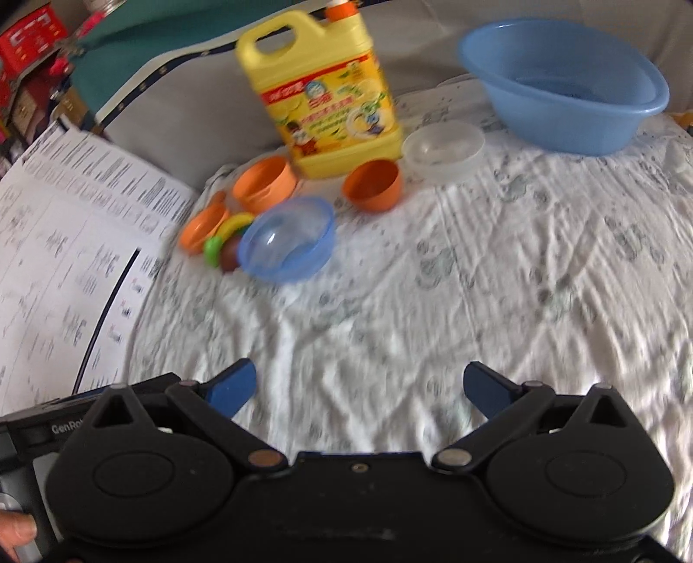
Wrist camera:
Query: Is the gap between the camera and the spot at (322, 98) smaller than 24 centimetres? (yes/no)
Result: no
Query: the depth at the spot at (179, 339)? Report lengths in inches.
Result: around 14.0 inches
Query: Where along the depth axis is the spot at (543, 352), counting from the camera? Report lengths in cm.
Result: around 20.4 centimetres
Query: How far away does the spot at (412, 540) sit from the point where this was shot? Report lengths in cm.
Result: around 3.7 centimetres
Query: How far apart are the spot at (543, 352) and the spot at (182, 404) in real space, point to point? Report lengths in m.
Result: around 0.225 metres
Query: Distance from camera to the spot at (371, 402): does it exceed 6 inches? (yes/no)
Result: yes
